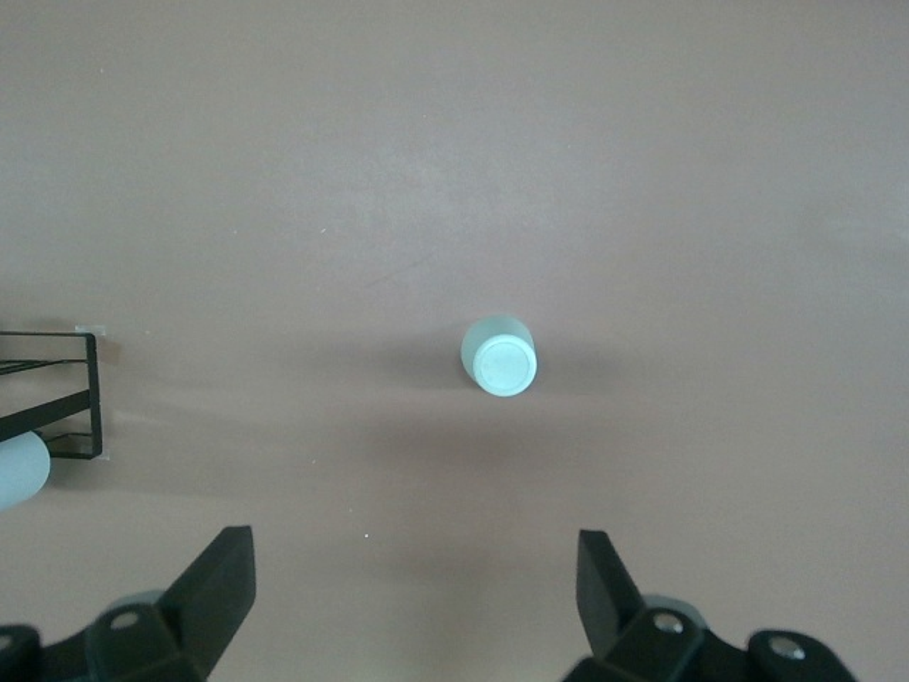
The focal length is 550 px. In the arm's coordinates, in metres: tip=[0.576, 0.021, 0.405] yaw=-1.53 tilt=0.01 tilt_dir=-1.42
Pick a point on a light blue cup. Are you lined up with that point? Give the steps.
Light blue cup: at (497, 347)
Where the gripper would land: (441, 355)
Gap right in the image: about 0.051 m
Gap up in the image: about 0.019 m
Image right, in the arm's axes = (cos(yaw), sin(yaw)) = (cos(-1.53), sin(-1.53)) = (0.041, -0.999)
Image up, in the arm's axes = (-sin(yaw), cos(yaw)) = (0.999, 0.041)
Move = gap right * image right + gap up * image up = 0.051 * (0.041, -0.999) + 0.019 * (0.999, 0.041) = (0.021, -0.050) m
Target = tip + move = (0.576, 0.021) + (0.021, -0.050) = (0.597, -0.029) m
Length of the move = sqrt(0.021^2 + (-0.050)^2) = 0.054 m
Lined up (within 0.02 m)? 0.054 >= 0.02, so no
